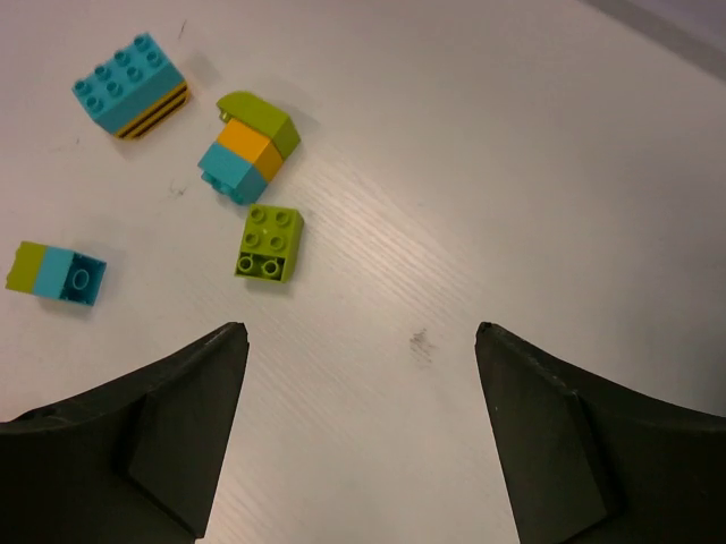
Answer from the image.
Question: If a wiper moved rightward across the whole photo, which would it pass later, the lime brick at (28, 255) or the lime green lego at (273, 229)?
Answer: The lime green lego.

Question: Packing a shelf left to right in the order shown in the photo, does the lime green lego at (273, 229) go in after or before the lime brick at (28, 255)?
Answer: After.

